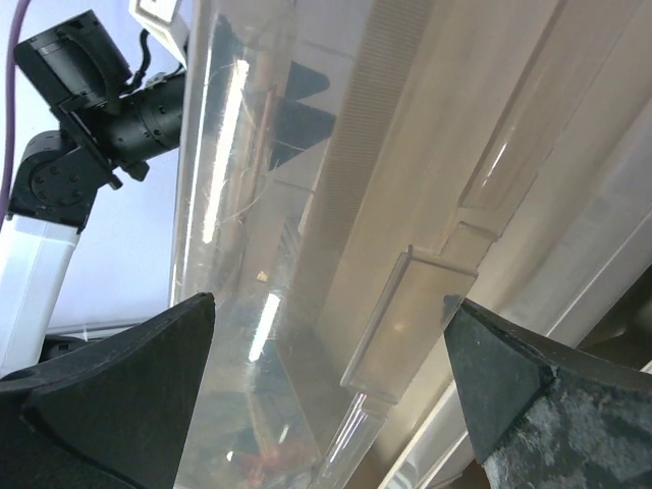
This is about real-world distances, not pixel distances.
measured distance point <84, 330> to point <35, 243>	0.565 meters
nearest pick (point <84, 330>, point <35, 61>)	point <35, 61>
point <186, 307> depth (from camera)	0.124 meters
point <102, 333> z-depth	0.830 meters
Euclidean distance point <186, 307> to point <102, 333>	0.835 meters
